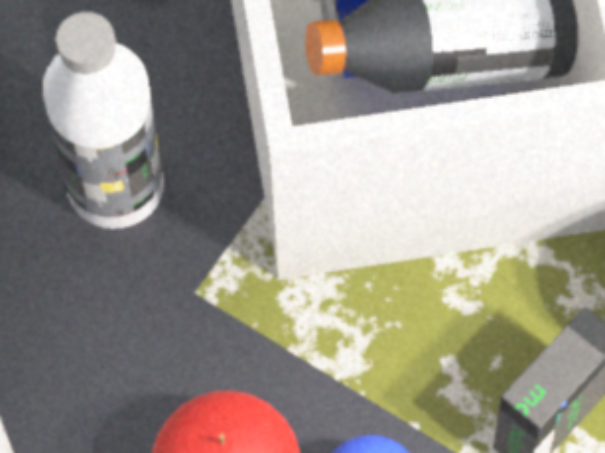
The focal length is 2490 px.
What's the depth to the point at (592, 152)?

4.5 feet

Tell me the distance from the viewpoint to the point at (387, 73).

4.5 feet

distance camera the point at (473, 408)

4.6 feet

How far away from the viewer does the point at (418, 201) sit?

4.5 feet

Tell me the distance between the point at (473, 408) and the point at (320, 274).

0.4 feet

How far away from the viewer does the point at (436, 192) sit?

4.5 feet

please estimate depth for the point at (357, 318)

4.7 feet

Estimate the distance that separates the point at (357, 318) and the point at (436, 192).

0.4 feet

